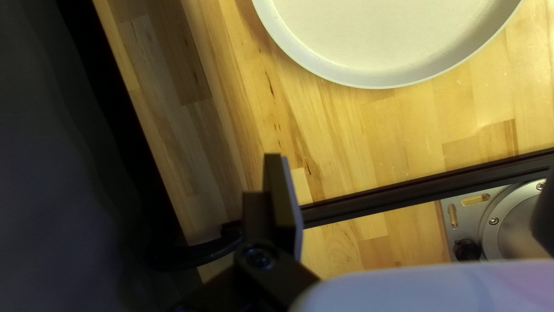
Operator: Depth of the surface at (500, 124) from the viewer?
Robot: About 47.6cm from the camera.
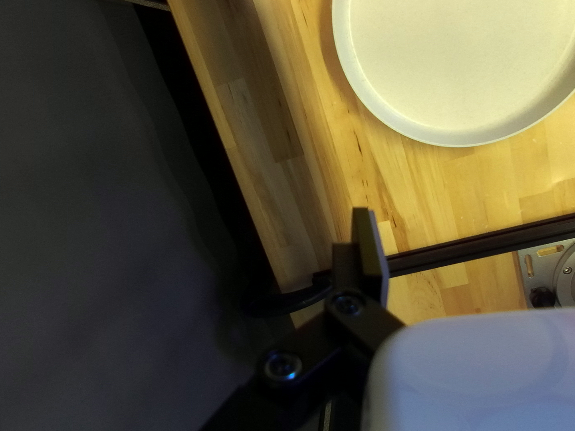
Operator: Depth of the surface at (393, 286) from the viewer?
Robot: About 50.3cm from the camera.
